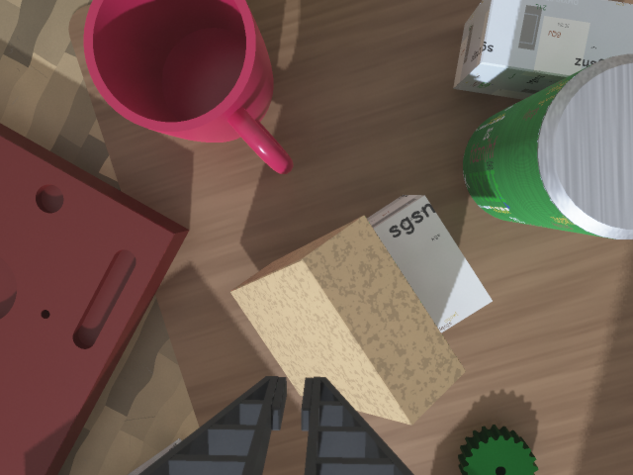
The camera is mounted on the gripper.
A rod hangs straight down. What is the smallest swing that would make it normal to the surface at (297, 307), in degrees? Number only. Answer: 60
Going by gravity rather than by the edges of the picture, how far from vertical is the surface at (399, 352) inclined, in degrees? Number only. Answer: 60
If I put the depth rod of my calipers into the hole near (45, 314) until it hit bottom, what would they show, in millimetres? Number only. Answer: 7
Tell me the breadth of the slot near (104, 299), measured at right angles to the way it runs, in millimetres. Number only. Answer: 13
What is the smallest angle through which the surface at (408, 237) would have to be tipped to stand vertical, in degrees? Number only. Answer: 90
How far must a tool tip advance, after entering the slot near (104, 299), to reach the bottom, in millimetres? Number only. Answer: 6
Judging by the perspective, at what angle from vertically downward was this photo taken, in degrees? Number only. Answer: 6
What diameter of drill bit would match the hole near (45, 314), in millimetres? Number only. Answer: 5
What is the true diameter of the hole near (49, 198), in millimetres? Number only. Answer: 16
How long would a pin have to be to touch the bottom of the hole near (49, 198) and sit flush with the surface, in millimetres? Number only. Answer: 5
